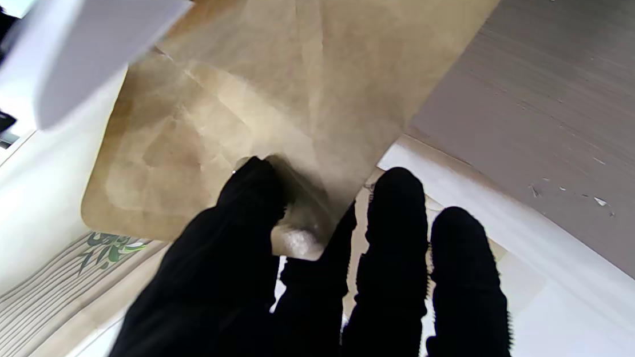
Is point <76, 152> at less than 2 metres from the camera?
Yes

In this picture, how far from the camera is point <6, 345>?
0.55 metres

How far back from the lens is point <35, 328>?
0.56 metres

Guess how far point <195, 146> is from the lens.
0.15 metres

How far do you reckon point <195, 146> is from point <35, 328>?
0.70 metres

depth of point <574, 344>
0.36 metres

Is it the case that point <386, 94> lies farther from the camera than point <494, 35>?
No

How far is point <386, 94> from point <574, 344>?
0.42 metres

